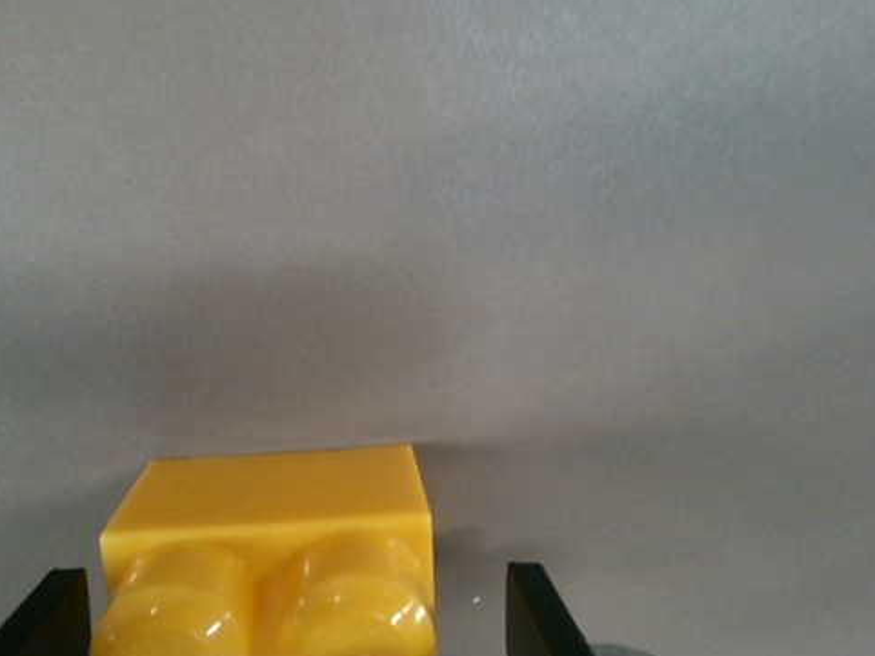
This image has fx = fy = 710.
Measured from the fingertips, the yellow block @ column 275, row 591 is 34 millimeters away.
